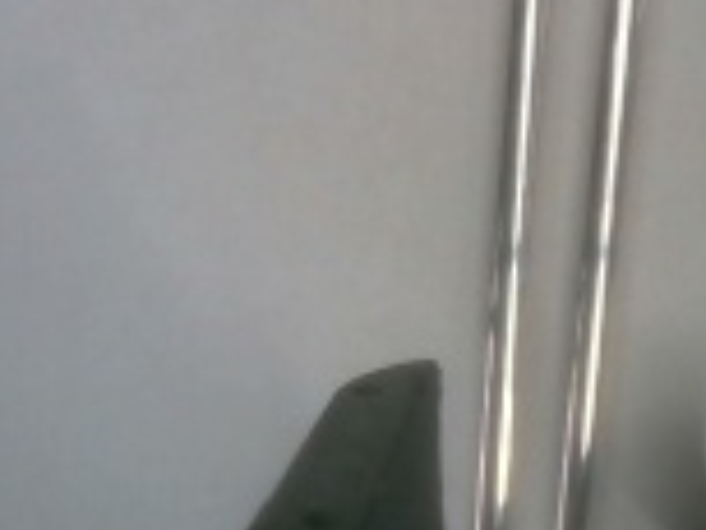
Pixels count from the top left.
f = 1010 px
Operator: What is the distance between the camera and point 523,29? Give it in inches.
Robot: The estimated depth of point 523,29 from the camera is 6.7 inches.
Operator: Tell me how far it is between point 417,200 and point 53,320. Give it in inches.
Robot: Point 53,320 lies at a distance from point 417,200 of about 2.4 inches.
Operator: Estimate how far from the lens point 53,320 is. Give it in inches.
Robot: Along the camera's viewing axis, point 53,320 is 6.7 inches out.
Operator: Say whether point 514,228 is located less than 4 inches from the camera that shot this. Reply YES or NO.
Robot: NO
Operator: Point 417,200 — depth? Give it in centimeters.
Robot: The distance from the camera to point 417,200 is 16.5 centimeters.
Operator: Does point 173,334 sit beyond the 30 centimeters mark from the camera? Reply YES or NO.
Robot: NO
